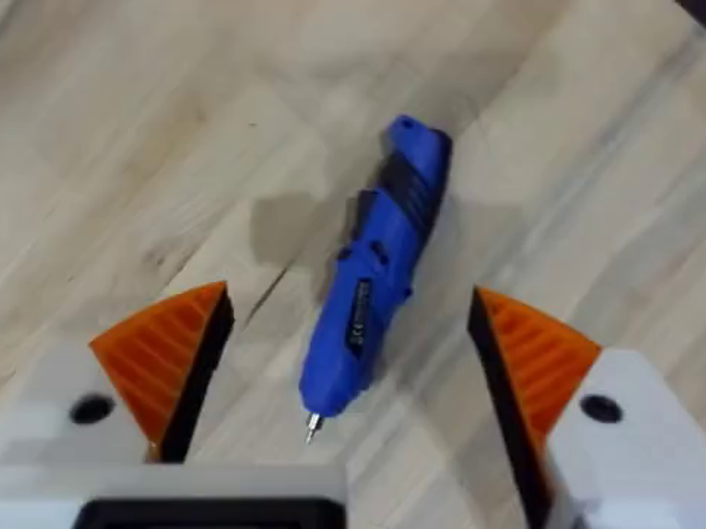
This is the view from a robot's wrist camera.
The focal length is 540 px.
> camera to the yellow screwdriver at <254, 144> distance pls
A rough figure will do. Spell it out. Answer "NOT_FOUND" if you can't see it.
NOT_FOUND
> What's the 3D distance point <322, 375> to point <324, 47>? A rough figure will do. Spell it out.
twenty-three centimetres
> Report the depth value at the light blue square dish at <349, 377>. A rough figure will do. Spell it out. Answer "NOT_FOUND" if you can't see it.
NOT_FOUND
